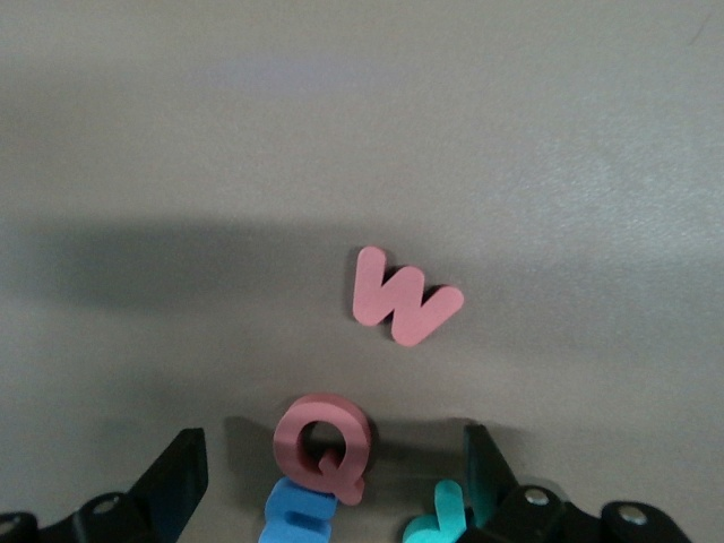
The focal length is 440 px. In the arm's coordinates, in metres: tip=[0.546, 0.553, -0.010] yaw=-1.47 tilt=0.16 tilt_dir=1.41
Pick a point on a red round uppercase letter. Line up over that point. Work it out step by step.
Red round uppercase letter: at (333, 475)
Going straight down, the gripper lands at: (335, 432)
Offset right in the picture ≈ 0.003 m
Offset up in the picture ≈ -0.008 m
Picture right, in the arm's axes = (cos(yaw), sin(yaw)) = (cos(-1.47), sin(-1.47)) = (0.101, -0.995)
Picture up, in the arm's axes = (-sin(yaw), cos(yaw)) = (0.995, 0.101)
Move = offset right × picture right + offset up × picture up = 0.003 × (0.101, -0.995) + (-0.008) × (0.995, 0.101) = (-0.008, -0.004) m
Goal = tip + move = (0.546, 0.553) + (-0.008, -0.004) = (0.538, 0.549) m
Length of the move = √((-0.008)² + (-0.004)²) = 0.009 m
Lined up already (within 0.02 m)? 0.009 < 0.02, so yes
